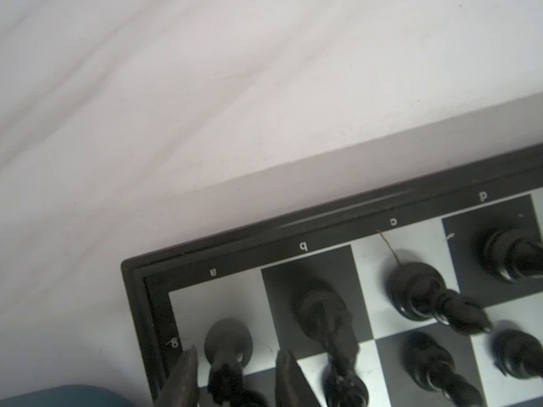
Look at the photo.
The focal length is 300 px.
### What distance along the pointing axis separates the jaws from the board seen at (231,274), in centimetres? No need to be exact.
3

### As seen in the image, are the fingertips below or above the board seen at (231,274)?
below

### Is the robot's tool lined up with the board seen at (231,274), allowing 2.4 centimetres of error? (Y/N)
Y

